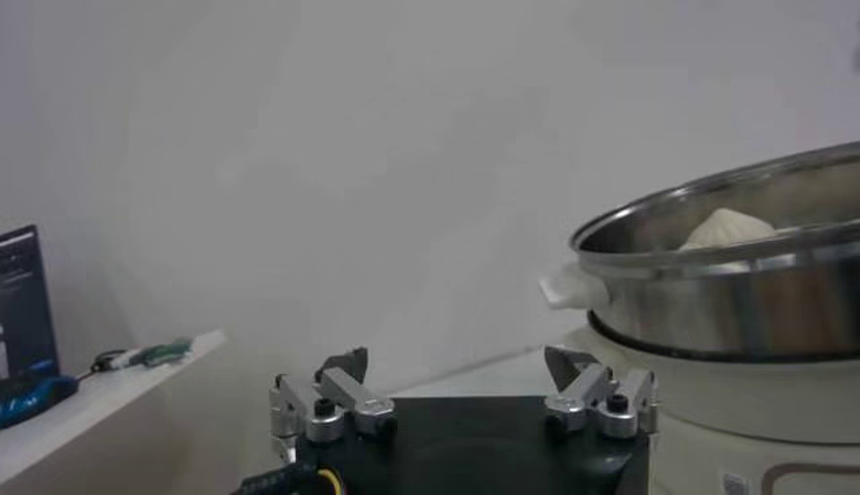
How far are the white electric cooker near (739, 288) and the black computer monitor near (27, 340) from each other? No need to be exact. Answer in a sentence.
The distance from the white electric cooker near (739, 288) to the black computer monitor near (27, 340) is 89 cm.

